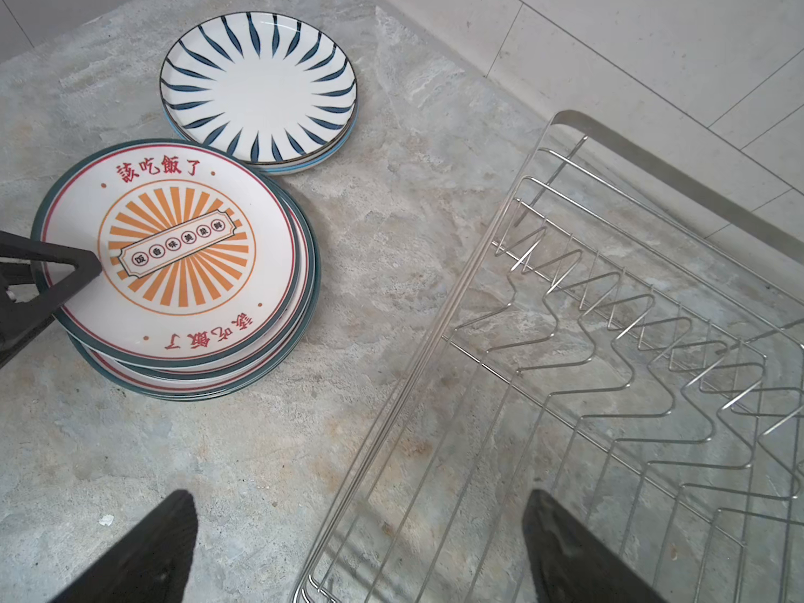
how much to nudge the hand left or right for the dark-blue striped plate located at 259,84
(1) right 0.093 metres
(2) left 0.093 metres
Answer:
(2)
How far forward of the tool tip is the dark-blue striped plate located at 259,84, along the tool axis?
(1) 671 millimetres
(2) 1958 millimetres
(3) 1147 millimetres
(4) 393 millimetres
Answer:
(4)
